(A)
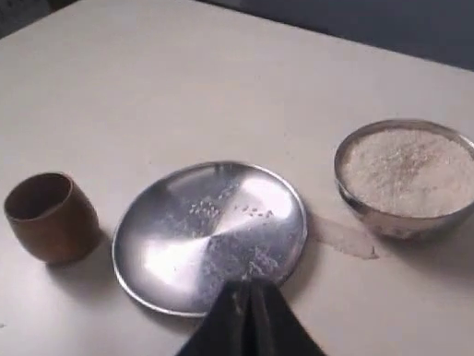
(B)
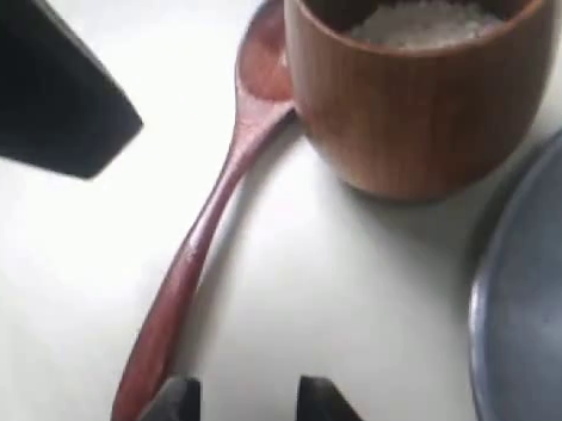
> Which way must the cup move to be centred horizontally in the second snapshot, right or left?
Left
